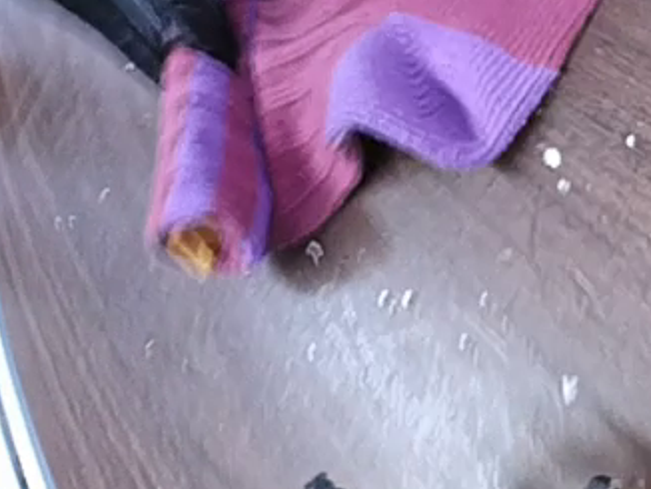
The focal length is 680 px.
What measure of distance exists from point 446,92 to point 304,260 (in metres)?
0.053

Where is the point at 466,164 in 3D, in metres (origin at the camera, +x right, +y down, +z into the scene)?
(0.028, -0.016, 0.132)

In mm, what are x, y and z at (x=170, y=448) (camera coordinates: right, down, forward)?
(-44, 56, 180)

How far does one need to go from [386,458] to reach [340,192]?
60 mm

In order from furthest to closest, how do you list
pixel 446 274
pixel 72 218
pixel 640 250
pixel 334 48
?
pixel 72 218 > pixel 334 48 > pixel 446 274 > pixel 640 250

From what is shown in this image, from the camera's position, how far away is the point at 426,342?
0.446ft

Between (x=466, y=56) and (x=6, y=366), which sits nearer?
(x=466, y=56)

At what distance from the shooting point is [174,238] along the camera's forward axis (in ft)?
0.489

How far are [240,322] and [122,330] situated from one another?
55 millimetres

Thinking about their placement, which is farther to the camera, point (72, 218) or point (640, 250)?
point (72, 218)

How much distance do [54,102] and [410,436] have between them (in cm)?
22.8

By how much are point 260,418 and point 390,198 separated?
0.202 feet

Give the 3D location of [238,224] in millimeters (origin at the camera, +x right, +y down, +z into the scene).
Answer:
(-19, -4, 148)

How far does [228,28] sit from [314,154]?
46mm

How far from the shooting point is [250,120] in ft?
0.545

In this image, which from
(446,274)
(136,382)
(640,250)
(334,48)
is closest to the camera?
(640,250)

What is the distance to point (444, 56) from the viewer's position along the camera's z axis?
141 mm

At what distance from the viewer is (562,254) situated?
0.397 ft

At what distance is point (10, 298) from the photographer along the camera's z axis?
267mm

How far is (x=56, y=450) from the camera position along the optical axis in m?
0.219

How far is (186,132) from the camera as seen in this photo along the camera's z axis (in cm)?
15.4

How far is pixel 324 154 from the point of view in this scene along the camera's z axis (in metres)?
0.157
